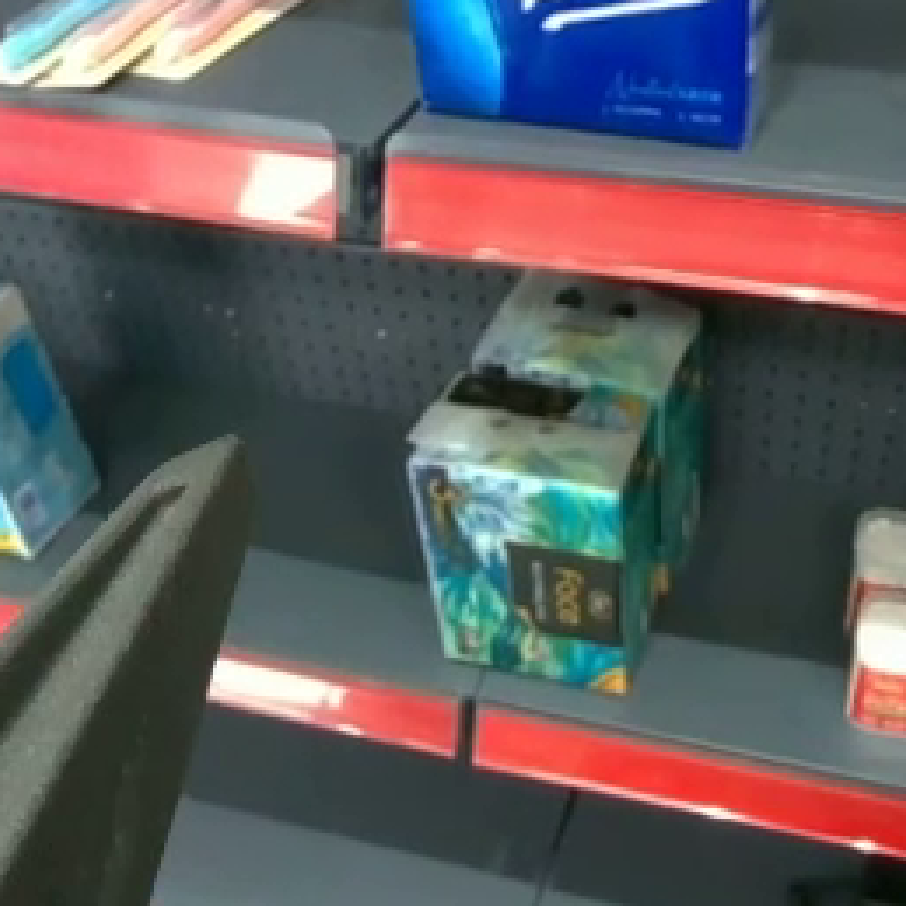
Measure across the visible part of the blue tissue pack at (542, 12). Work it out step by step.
True span ~ 15.6 cm
Edge pixels: (414, 12), (771, 12)
Apparent span = 771 - 414 = 357 px
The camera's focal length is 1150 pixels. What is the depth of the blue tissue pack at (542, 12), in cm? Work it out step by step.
Distance from the camera = focal length * true span / apparent span = 1150 * 15.6 / 357 = 50.3 cm
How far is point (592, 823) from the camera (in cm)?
107.3
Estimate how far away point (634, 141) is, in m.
0.51
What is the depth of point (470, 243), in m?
0.51
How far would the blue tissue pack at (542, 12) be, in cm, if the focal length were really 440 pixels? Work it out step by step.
Distance from the camera = focal length * true span / apparent span = 440 * 15.6 / 357 = 19.2 cm
